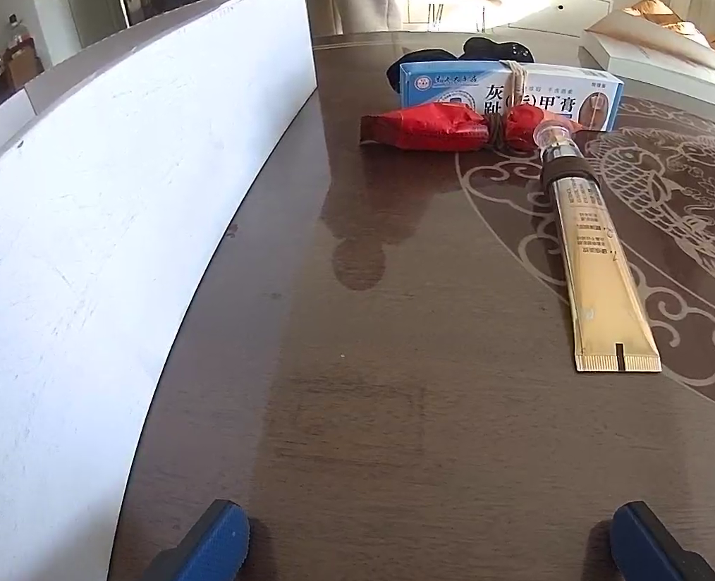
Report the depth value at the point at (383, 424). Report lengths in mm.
Approximately 123 millimetres

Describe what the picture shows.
A gripper's two blue-tipped fingers reach over a dark, patterned table holding a gold tube, a red packet and a blue-and-white box, with a white panel along the left.

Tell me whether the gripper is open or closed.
The gripper is open.

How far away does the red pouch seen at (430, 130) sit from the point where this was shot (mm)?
Approximately 209 millimetres

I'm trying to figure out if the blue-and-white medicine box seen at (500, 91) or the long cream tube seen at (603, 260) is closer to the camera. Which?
The long cream tube

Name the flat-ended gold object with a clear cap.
a squeeze tube

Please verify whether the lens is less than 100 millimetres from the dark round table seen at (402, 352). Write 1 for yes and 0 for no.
0

